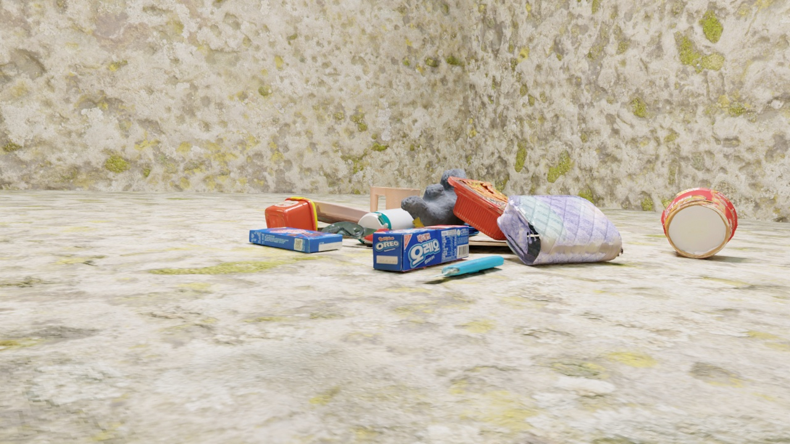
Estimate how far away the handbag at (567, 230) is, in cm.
97.9
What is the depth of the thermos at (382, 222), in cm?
116.0
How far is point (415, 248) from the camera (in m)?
0.852
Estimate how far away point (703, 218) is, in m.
1.065
